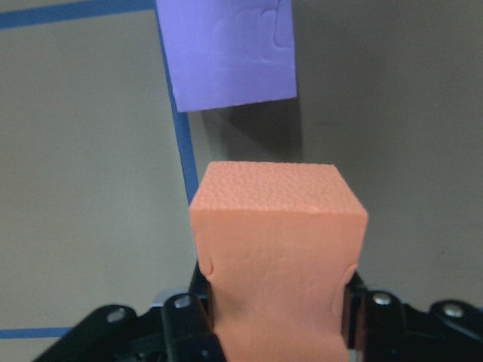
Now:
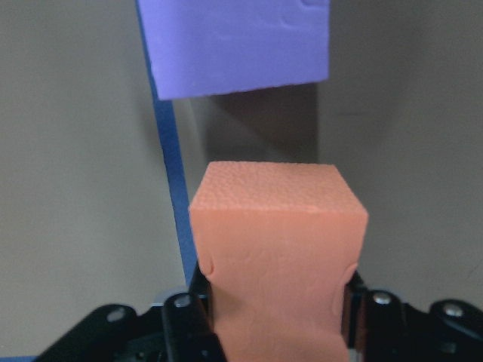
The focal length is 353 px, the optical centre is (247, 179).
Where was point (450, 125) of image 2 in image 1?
[407, 130]
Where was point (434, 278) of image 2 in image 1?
[405, 258]
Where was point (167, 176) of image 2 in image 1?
[185, 173]
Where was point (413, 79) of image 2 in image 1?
[375, 95]
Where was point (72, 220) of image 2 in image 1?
[110, 209]
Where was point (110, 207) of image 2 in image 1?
[140, 197]
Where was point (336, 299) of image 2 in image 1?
moved
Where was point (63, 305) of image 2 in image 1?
[100, 281]
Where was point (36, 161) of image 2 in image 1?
[85, 161]
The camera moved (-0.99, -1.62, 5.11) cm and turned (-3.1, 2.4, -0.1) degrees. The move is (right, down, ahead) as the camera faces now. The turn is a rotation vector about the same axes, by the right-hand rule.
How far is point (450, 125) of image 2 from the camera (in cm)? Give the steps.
Match in image 1: (407, 130)
Lens distortion: small
Corrected for the turn = (407, 130) rotated by (3.1, -2.4, 0.1) degrees = (391, 112)
Disparity in x = 391 - 450 = -59 px
Pixels from centre = 391 - 247 = 144 px
Depth = (focal length * move right - pixels from centre * move ahead) / disparity = (353 * (-0.99) - 144 * 5.11) / (-59) = (-349.47 - 735.84) / (-59) = -1085.31 / (-59) = 18.4 cm
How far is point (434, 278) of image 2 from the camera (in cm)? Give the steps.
Match in image 1: (405, 258)
Lens distortion: small
Corrected for the turn = (405, 258) rotated by (3.1, -2.4, 0.1) degrees = (386, 237)
Disparity in x = 386 - 434 = -48 px
Pixels from centre = 386 - 247 = 139 px
Depth = (focal length * move right - pixels from centre * move ahead) / disparity = (353 * (-0.99) - 139 * 5.11) / (-48) = (-349.47 - 710.29) / (-48) = -1059.76 / (-48) = 22.1 cm
